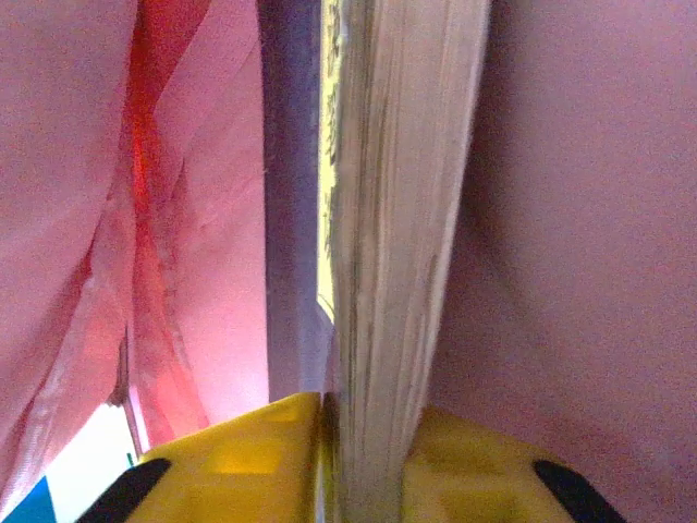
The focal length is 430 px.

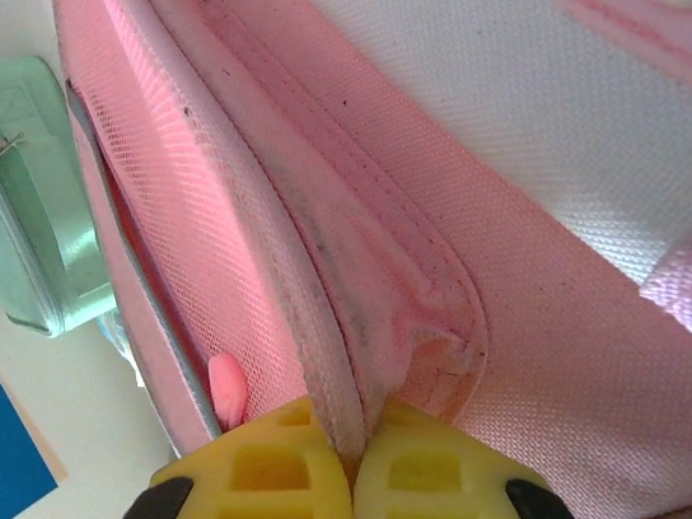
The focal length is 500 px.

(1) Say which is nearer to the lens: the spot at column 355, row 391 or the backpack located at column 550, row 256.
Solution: the spot at column 355, row 391
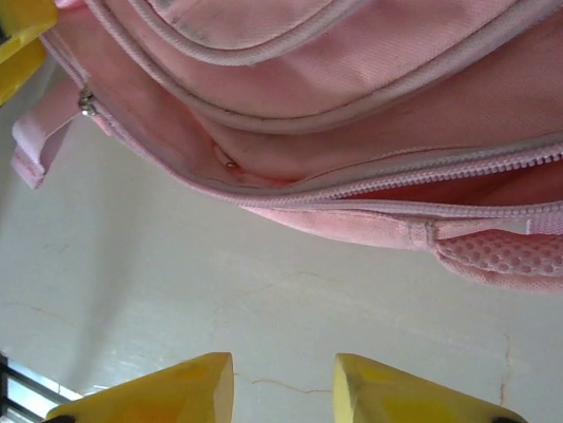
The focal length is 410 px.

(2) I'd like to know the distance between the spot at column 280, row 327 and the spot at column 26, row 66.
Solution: roughly 18.6 cm
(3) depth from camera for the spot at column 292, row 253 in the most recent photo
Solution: roughly 20.7 cm
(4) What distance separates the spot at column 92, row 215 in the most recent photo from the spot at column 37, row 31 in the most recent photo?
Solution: roughly 12.0 cm
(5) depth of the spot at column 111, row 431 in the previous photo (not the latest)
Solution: roughly 68.2 cm
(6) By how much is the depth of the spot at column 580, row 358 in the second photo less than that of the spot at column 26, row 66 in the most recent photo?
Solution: 11.0 cm
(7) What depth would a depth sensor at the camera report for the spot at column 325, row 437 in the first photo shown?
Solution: roughly 8.5 cm
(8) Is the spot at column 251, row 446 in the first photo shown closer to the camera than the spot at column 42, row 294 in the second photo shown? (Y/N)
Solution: Y
